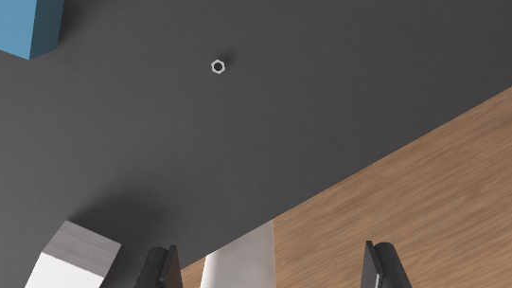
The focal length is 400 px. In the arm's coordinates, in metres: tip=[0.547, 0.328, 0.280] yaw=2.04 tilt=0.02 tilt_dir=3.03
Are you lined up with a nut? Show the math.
Nut: pixel (218, 70)
Going straight down, the gripper lands at: (265, 78)
Error right in the picture ~ -0.037 m
Error up in the picture ~ 0.007 m
Picture right, in the arm's axes = (cos(yaw), sin(yaw)) = (cos(2.04), sin(2.04)) = (-0.452, 0.892)
Picture up, in the arm's axes = (-sin(yaw), cos(yaw)) = (-0.892, -0.452)
Move = error right * picture right + error up * picture up = -0.037 * (-0.452, 0.892) + 0.007 * (-0.892, -0.452) = (0.010, -0.036) m
Target = tip + move = (0.547, 0.328) + (0.010, -0.036) = (0.557, 0.292) m
Distance to move = sqrt(0.010**2 + (-0.036)**2) = 0.037 m
Lined up (within 0.02 m)? 0.037 >= 0.02, so no
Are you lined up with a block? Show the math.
Block: pixel (64, 281)
Going straight down, the gripper lands at: (265, 78)
Error right in the picture ~ -0.177 m
Error up in the picture ~ -0.161 m
Picture right, in the arm's axes = (cos(yaw), sin(yaw)) = (cos(2.04), sin(2.04)) = (-0.452, 0.892)
Picture up, in the arm's axes = (-sin(yaw), cos(yaw)) = (-0.892, -0.452)
Move = error right * picture right + error up * picture up = -0.177 * (-0.452, 0.892) + (-0.161) * (-0.892, -0.452) = (0.224, -0.085) m
Target = tip + move = (0.547, 0.328) + (0.224, -0.085) = (0.771, 0.243) m
Distance to move = sqrt(0.224**2 + (-0.085)**2) = 0.240 m
Lined up (within 0.02 m)? 0.240 >= 0.02, so no
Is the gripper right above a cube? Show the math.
Cube: pixel (18, 26)
Going straight down, the gripper lands at: (265, 78)
Error right in the picture ~ -0.158 m
Error up in the picture ~ 0.046 m
Picture right, in the arm's axes = (cos(yaw), sin(yaw)) = (cos(2.04), sin(2.04)) = (-0.452, 0.892)
Picture up, in the arm's axes = (-sin(yaw), cos(yaw)) = (-0.892, -0.452)
Move = error right * picture right + error up * picture up = -0.158 * (-0.452, 0.892) + 0.046 * (-0.892, -0.452) = (0.030, -0.162) m
Target = tip + move = (0.547, 0.328) + (0.030, -0.162) = (0.577, 0.166) m
Distance to move = sqrt(0.030**2 + (-0.162)**2) = 0.165 m
Lined up (within 0.02 m)? 0.165 >= 0.02, so no
